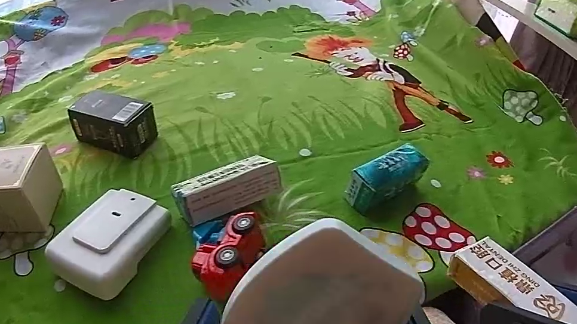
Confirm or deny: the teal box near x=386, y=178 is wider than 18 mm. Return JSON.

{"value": true}

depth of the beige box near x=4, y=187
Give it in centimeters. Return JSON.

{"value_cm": 20.0}

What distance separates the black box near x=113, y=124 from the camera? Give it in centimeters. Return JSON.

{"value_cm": 27.8}

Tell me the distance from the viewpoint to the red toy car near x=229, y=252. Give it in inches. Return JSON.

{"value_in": 8.2}

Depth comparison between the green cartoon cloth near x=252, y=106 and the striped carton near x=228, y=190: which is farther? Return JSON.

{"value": "green cartoon cloth"}

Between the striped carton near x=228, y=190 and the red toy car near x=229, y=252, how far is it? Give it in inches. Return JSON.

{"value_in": 2.2}

